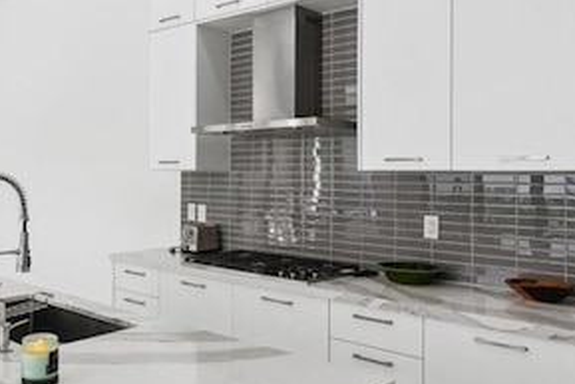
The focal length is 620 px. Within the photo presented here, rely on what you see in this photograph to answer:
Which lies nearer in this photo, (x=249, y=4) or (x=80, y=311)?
(x=80, y=311)

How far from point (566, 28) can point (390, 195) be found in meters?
1.16

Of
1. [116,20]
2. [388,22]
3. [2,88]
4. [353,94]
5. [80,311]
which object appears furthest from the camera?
[2,88]

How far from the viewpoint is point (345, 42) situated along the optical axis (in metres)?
3.45

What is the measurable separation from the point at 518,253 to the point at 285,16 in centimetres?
165

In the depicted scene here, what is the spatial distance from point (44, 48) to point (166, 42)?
2.14m

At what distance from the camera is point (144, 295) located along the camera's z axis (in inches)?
142

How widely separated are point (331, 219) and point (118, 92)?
2067 mm

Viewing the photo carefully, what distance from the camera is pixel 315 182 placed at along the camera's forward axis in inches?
142

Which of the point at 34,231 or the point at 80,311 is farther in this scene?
the point at 34,231

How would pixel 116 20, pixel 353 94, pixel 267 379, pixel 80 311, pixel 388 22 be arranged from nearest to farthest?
pixel 267 379
pixel 80 311
pixel 388 22
pixel 353 94
pixel 116 20

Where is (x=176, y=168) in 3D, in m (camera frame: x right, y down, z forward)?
(-0.69, -0.15, 3.77)

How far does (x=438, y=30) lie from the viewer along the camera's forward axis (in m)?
2.76

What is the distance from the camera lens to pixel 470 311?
2.49 metres

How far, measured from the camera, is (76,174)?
16.3ft

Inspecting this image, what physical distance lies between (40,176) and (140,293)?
2297 millimetres

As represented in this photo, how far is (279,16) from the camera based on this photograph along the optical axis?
339 cm

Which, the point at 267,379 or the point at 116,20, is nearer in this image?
the point at 267,379

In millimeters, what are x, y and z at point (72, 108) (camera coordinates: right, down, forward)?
(-1799, -699, 5033)

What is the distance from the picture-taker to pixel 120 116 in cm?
460

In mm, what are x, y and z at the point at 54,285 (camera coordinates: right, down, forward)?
(-1993, 799, 5119)

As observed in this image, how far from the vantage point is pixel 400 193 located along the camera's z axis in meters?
3.26

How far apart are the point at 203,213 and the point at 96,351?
2377mm
